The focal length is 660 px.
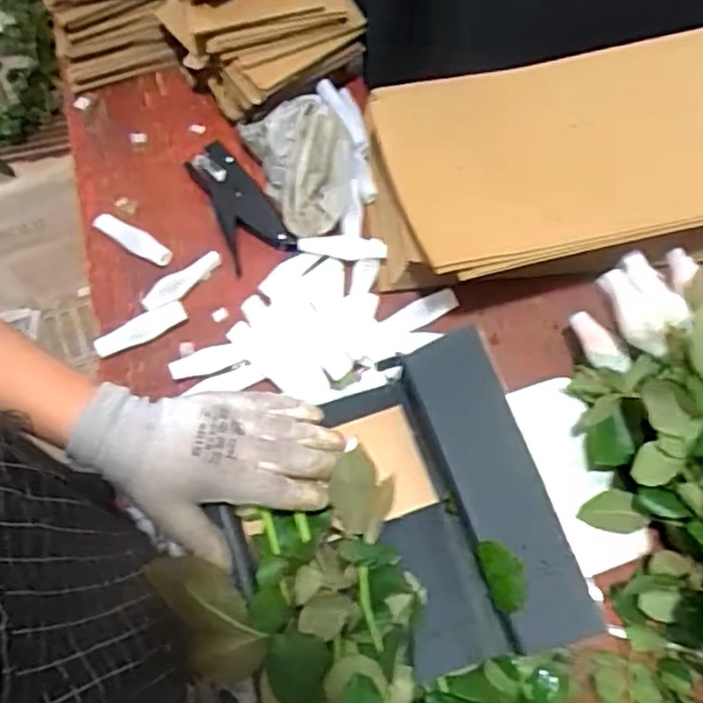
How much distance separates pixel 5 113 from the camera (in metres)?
1.793

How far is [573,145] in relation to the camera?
70.7 cm

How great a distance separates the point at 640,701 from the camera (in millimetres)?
563

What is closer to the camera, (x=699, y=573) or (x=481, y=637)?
(x=481, y=637)

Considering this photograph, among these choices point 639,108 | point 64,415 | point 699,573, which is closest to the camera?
point 64,415

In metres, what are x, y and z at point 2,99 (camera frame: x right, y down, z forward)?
(-0.970, -0.700, 1.842)

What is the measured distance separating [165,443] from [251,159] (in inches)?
16.60

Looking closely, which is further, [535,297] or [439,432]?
[535,297]

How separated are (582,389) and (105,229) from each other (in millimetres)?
521

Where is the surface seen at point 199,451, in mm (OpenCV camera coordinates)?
(-98, 64, 429)

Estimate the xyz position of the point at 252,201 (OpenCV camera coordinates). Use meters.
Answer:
(-0.106, -0.161, 0.714)

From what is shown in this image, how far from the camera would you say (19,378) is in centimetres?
43.1

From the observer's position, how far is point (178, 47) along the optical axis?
0.776 m

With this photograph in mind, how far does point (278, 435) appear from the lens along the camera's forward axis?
46.2 cm

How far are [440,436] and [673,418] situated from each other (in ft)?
0.691

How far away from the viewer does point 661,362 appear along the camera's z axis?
56.3 cm

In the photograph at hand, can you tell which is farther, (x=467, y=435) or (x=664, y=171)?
(x=664, y=171)

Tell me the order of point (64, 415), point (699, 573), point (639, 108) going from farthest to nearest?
point (639, 108) → point (699, 573) → point (64, 415)

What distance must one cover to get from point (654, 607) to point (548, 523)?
24.5cm

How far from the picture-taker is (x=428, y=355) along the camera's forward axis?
46.7 cm

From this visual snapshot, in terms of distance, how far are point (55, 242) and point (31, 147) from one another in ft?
1.331

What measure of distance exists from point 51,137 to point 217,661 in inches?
69.23

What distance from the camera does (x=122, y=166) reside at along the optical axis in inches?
29.75
